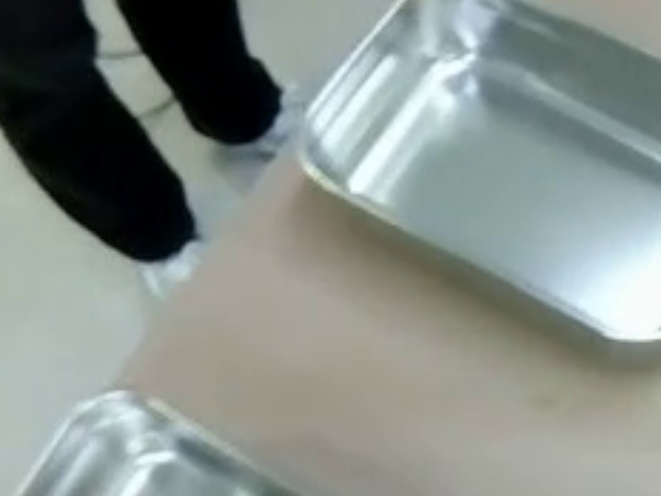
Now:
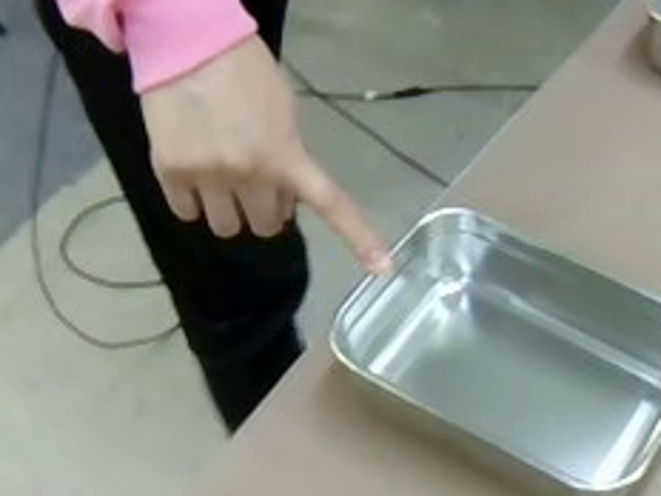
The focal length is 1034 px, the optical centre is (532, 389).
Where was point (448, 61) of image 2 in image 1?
out of view
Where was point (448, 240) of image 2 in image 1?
[446, 10]
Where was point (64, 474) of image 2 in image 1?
[66, 264]
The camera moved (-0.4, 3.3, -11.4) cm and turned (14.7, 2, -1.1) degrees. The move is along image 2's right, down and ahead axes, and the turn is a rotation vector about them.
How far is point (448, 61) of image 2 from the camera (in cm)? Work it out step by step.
In image 1: out of view, so can't triangulate
Depth ~ 207.5 cm
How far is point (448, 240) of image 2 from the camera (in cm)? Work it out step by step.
In image 1: (446, 10)
Lens distortion: too large to triangulate
Depth ~ 60.0 cm
